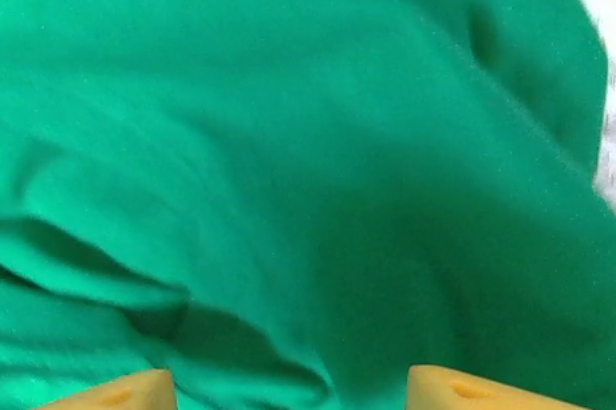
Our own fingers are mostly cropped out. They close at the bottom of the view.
The gap between the jaw tips and the green cloth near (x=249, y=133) is about 9.5 cm.
